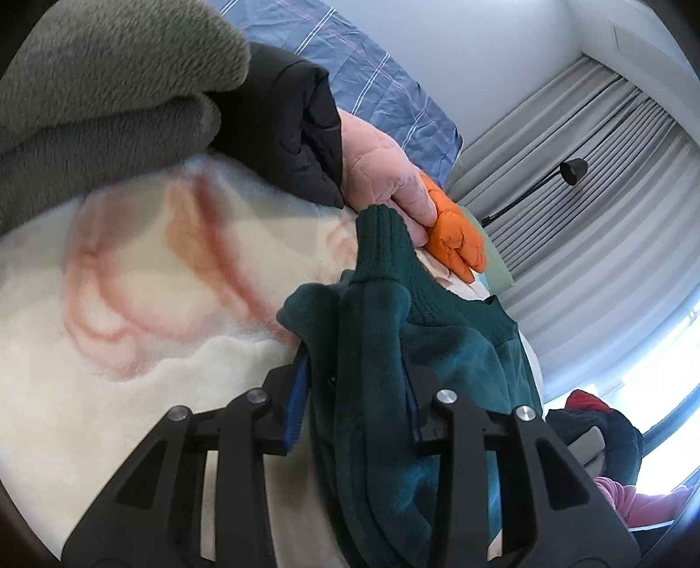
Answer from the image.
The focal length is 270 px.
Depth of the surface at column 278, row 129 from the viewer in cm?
18.9 cm
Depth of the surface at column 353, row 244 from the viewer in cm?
29.9 cm
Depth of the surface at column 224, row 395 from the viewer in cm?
11.2 cm
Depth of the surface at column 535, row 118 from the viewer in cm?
119.7 cm
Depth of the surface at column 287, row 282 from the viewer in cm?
19.8 cm
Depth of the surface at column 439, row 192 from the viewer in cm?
48.6 cm
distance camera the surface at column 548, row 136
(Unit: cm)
113.2 cm
